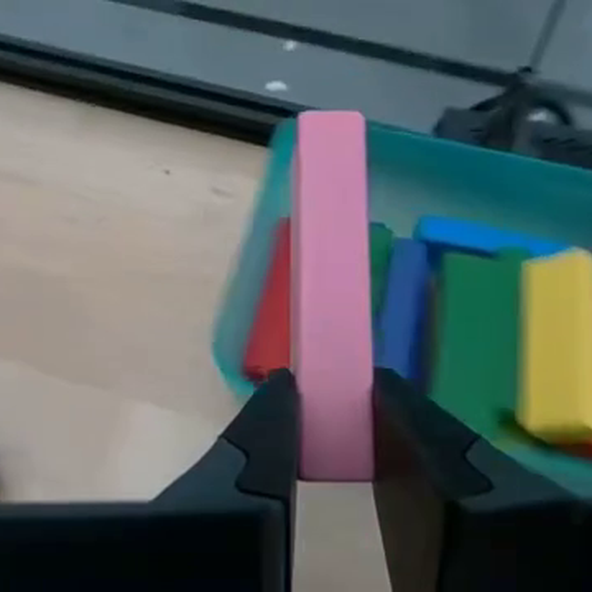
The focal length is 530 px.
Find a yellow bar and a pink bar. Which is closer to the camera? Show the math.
Yellow bar: pixel (563, 402), depth ≈ 18.8 cm
Pink bar: pixel (333, 268), depth ≈ 10.5 cm
Comparison: 10.5 < 18.8
Answer: pink bar
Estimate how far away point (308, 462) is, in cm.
9.1
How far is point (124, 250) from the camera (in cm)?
27.3
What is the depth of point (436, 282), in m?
0.23
